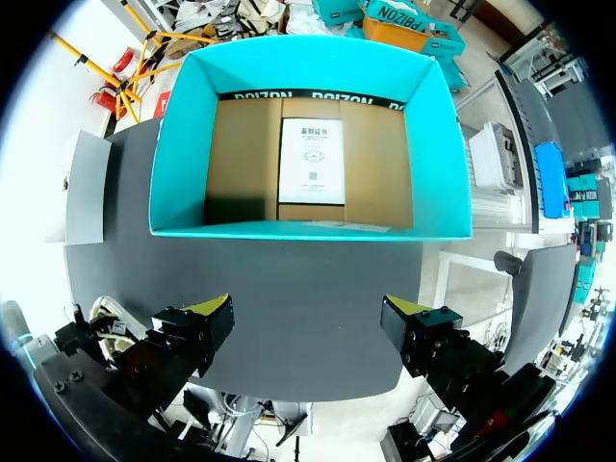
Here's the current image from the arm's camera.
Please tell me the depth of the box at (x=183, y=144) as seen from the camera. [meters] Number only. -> 0.245
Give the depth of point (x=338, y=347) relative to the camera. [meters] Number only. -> 0.355
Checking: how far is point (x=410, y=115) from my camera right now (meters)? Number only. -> 0.315
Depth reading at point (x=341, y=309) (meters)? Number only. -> 0.354
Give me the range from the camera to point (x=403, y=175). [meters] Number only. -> 0.345
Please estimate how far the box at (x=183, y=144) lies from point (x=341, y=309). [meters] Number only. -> 0.387
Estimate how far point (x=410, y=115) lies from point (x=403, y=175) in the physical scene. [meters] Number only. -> 0.126
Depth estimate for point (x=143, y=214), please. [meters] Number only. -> 0.344
